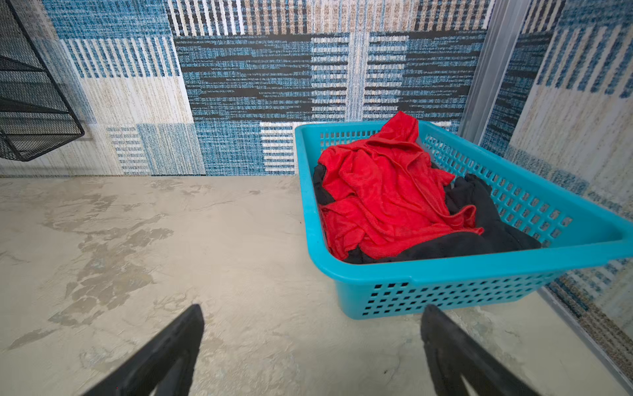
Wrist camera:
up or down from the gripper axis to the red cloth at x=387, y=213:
down
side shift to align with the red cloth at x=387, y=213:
3.4 inches to the right
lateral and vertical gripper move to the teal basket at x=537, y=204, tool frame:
9.4 inches to the right, then 1.0 inches down
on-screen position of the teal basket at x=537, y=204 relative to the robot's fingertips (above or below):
above
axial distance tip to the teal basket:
5.5 inches
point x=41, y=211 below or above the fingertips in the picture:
above
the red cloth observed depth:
9.9 inches
